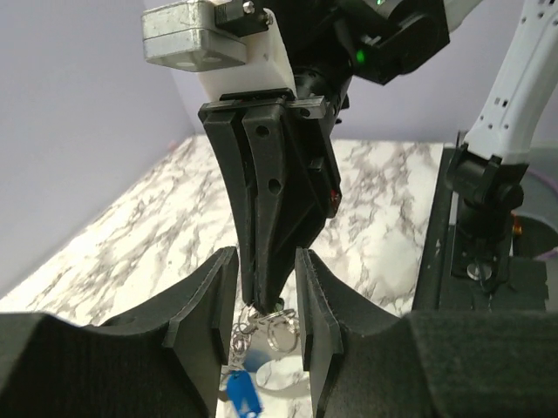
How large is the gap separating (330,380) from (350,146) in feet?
2.55

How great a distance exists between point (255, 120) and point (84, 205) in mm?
741

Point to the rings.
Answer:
(281, 328)

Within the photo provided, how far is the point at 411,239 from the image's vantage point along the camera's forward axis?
55.1 cm

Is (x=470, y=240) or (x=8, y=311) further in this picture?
(x=8, y=311)

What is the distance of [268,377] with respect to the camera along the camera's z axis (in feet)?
1.40

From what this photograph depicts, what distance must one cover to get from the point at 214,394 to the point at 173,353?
5.2 cm

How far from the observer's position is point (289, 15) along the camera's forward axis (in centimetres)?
22.2

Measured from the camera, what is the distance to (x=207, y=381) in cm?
9.9

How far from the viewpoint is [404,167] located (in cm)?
70.3

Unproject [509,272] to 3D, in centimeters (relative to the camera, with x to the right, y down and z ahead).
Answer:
(31.4, 8.1, 46.6)

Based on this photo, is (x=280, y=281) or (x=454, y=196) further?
(x=454, y=196)

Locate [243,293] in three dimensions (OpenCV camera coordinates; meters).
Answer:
(-0.024, 0.051, 0.218)

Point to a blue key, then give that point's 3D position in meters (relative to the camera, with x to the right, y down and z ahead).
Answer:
[242,393], at (-0.027, 0.125, 0.236)

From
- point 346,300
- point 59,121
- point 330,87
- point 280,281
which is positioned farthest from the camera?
point 59,121

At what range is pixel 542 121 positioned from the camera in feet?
2.17

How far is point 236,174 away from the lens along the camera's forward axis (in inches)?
8.24

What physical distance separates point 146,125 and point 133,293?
1.644ft

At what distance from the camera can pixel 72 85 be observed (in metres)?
0.72
